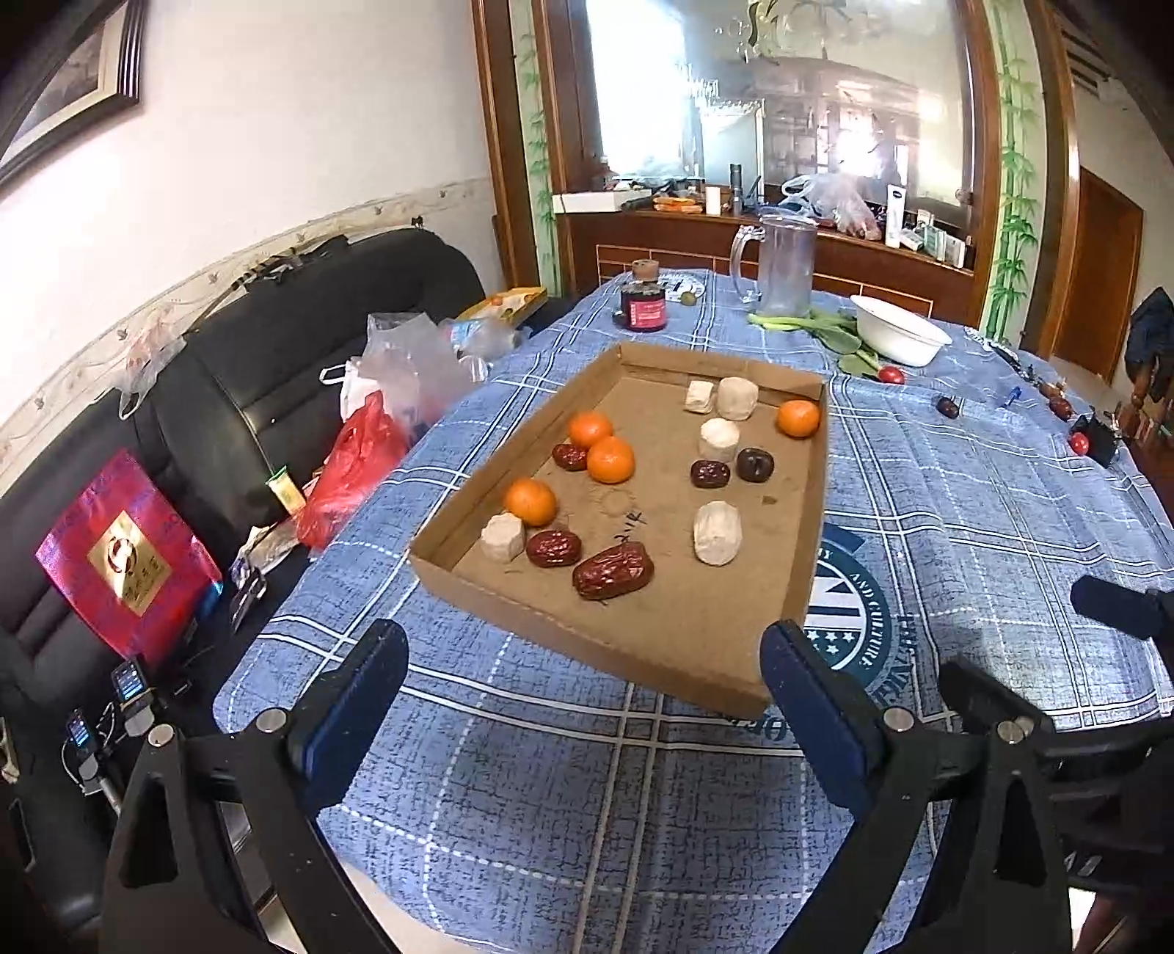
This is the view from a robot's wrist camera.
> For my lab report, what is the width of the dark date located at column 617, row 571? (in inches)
~1.0 in
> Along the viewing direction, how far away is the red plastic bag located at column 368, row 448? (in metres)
~0.681 m
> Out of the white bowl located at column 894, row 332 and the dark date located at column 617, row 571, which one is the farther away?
The white bowl
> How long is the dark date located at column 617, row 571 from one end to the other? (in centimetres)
~4.4 cm
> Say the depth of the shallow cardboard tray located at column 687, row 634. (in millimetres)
~224 mm
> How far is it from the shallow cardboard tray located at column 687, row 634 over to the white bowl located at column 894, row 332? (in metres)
~0.460 m
